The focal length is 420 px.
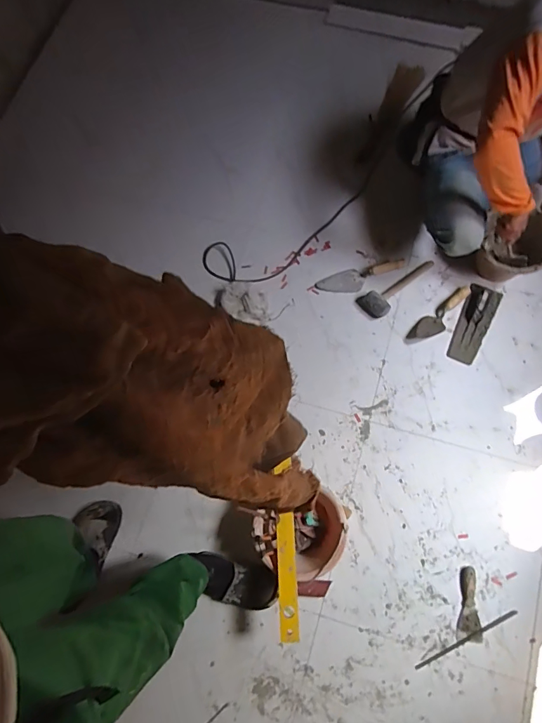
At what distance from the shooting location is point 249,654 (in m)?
1.200

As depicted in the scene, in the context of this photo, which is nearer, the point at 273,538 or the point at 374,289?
the point at 273,538

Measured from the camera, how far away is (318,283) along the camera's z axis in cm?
156.7

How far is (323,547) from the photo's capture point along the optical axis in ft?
3.815

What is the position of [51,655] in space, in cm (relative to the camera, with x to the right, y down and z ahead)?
(-28.7, 39.1, 56.4)

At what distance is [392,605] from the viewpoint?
1204mm

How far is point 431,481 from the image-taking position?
130.4 centimetres

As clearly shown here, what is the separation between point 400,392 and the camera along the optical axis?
1.407 metres

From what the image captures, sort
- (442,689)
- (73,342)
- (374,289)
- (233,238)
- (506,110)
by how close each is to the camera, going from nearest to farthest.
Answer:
(73,342) < (506,110) < (442,689) < (374,289) < (233,238)

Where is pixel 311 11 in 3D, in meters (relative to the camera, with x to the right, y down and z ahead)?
(0.216, -1.722, 2.182)

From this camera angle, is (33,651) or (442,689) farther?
(442,689)

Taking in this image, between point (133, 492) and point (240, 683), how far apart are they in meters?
0.644

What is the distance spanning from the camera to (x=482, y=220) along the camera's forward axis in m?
1.264

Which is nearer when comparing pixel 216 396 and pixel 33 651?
pixel 216 396

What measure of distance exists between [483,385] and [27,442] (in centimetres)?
144.0

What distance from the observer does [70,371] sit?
263 millimetres

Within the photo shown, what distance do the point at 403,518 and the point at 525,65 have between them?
1.258 metres

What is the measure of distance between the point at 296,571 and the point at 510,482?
0.733 m

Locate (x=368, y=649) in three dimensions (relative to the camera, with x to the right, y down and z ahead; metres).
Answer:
(0.290, 0.849, 1.178)

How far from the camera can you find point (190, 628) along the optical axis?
1.248 metres

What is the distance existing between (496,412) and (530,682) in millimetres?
786

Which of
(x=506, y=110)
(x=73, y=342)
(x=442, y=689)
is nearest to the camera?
(x=73, y=342)

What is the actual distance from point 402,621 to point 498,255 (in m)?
1.238
